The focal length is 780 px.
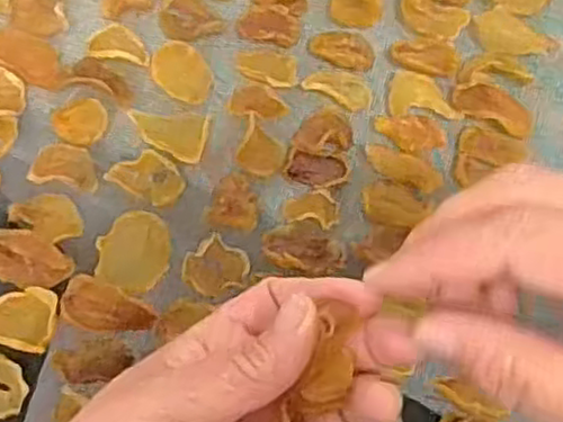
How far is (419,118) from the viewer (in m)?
0.36

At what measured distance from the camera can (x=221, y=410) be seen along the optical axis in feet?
0.76

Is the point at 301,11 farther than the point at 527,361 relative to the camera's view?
Yes

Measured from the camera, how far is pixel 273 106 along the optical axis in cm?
35.4

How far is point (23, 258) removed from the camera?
0.33m

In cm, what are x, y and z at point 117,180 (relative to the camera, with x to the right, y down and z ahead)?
(-7.3, -1.4, 34.3)

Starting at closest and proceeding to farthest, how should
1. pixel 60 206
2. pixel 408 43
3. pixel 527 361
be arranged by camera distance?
pixel 527 361 < pixel 60 206 < pixel 408 43

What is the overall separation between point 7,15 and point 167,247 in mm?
138

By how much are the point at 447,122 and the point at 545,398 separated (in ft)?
0.58

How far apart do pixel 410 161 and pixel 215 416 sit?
168 millimetres

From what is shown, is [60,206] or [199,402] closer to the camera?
[199,402]

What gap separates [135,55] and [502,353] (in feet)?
0.73

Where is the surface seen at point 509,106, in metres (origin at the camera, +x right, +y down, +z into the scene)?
(0.105, -0.048, 0.364)

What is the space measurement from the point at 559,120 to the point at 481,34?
0.179 ft

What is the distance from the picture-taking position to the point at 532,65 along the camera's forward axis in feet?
1.23

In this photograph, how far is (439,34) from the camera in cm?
37.5

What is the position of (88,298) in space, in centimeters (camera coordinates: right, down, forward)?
(-8.1, 3.7, 32.4)

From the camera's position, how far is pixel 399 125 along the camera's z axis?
359 mm

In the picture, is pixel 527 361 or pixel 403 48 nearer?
pixel 527 361

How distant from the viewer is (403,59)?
0.37 m

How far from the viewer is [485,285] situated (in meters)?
0.21

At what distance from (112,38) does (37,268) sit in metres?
0.11

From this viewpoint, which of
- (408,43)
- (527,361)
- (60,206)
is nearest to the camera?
(527,361)
